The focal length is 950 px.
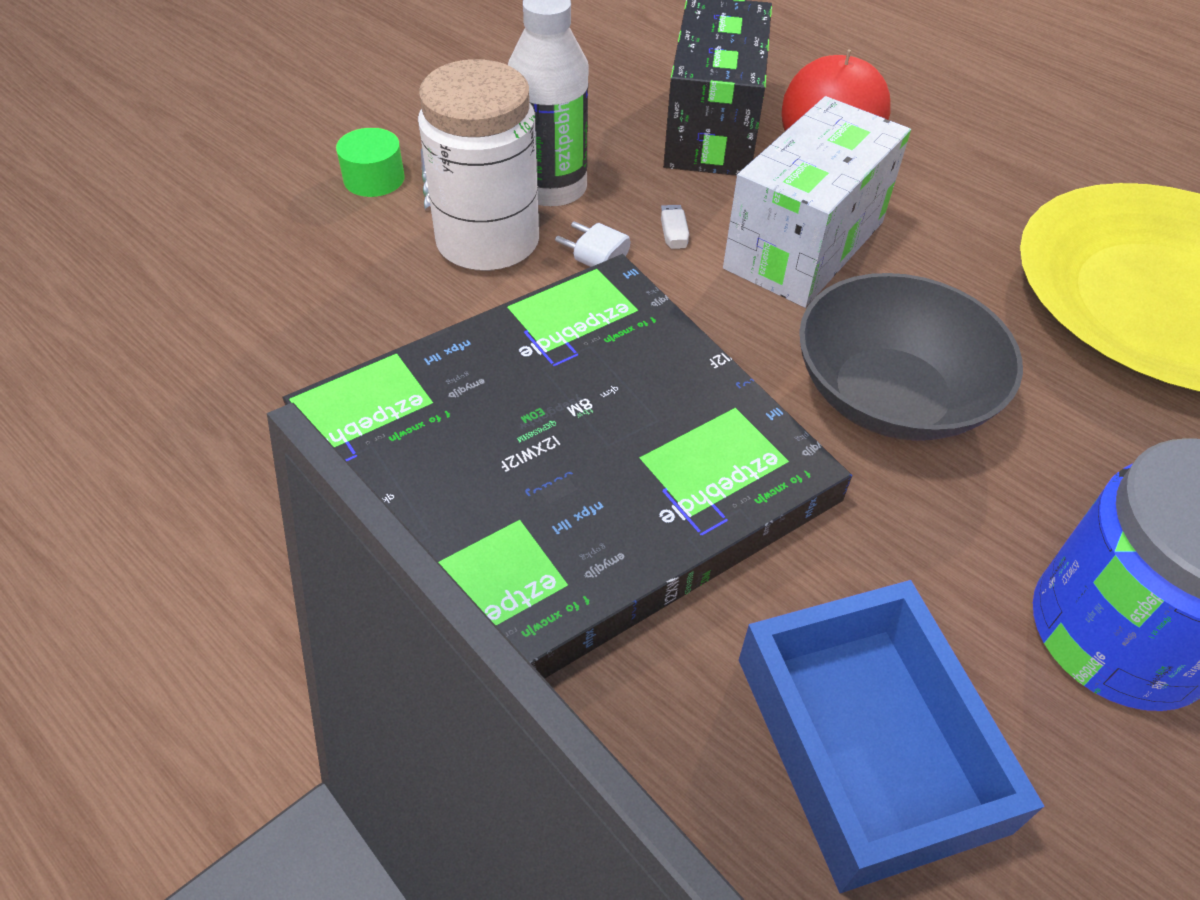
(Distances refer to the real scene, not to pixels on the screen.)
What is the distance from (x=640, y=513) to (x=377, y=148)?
0.359m

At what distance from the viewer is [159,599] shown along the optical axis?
478 millimetres

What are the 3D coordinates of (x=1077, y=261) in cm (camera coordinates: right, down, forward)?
(32.5, -12.8, 65.0)

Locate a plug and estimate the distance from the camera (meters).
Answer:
[674, 226], 0.657 meters

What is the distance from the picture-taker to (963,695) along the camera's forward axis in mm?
416

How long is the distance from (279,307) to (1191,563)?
518 mm

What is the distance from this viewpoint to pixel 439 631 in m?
0.227

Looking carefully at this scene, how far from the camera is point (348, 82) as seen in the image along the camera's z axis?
784mm

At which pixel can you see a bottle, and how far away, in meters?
[555,99], 0.621 meters

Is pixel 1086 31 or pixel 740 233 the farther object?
pixel 1086 31

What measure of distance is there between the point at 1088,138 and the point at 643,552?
548 mm

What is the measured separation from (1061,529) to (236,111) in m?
0.664

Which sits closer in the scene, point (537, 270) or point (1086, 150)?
point (537, 270)

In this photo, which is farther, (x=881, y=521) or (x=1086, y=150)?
(x=1086, y=150)

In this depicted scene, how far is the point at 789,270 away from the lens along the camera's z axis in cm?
61.1

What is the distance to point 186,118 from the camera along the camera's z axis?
74.6 centimetres

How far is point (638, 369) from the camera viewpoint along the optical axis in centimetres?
55.1

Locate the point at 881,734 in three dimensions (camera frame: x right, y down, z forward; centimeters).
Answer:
(12.9, 13.1, 43.8)

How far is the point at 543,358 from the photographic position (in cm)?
55.5
